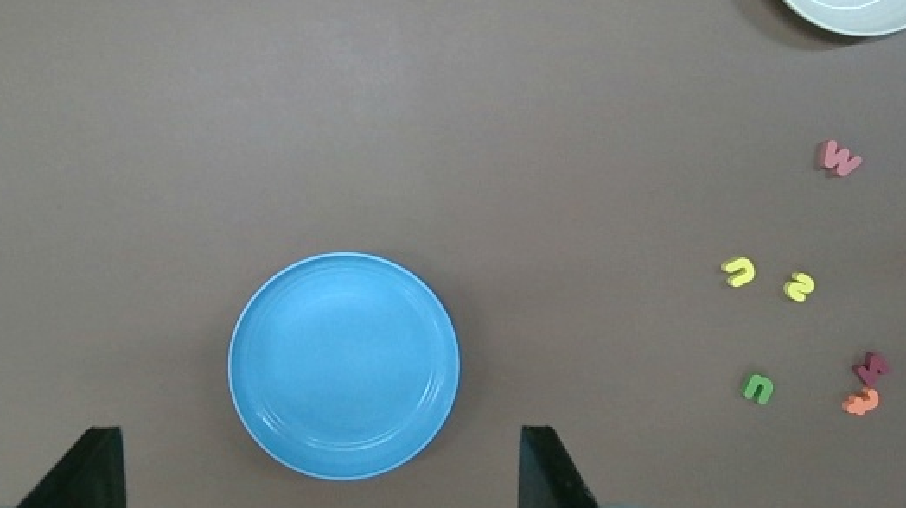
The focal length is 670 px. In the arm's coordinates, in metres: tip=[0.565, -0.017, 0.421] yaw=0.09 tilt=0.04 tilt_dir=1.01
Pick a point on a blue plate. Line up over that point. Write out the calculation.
Blue plate: at (344, 344)
Going straight down, the gripper lands at: (345, 229)
Offset right in the picture: about -0.002 m
Offset up in the picture: about -0.101 m
Picture right, in the arm's axes = (cos(yaw), sin(yaw)) = (cos(0.09), sin(0.09)) = (0.996, 0.090)
Picture up, in the arm's axes = (-sin(yaw), cos(yaw)) = (-0.090, 0.996)
Move = offset right * picture right + offset up * picture up = -0.002 * (0.996, 0.090) + (-0.101) * (-0.090, 0.996) = (0.007, -0.101) m
New position = tip + move = (0.565, -0.017) + (0.007, -0.101) = (0.572, -0.118) m
Length of the move = sqrt(0.007^2 + (-0.101)^2) = 0.101 m
Lined up to begin with (within 0.02 m)? 0.101 >= 0.02, so no
